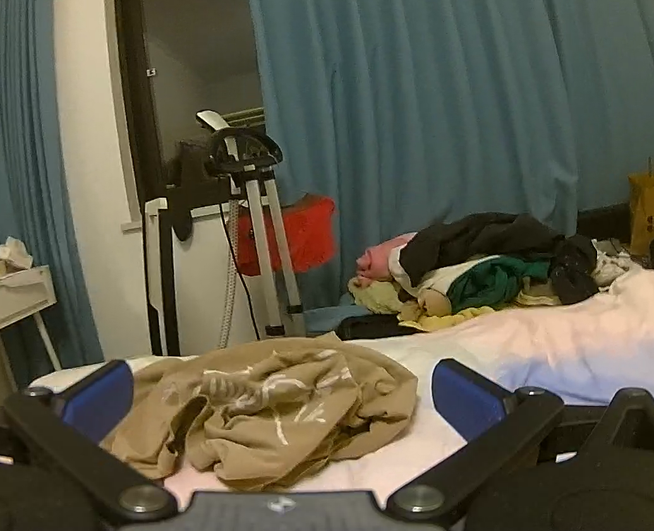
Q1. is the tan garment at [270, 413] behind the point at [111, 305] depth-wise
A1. no

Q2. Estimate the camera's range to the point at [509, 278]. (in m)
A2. Roughly 1.240 meters from the viewpoint.

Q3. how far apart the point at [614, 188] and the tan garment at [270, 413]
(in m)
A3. Best guess: 1.689 meters.

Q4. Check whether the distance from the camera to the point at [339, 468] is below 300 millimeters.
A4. no

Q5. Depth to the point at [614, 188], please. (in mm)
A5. Roughly 1574 millimeters from the viewpoint.

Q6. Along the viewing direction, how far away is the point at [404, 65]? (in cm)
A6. It's 155.1 centimeters away.

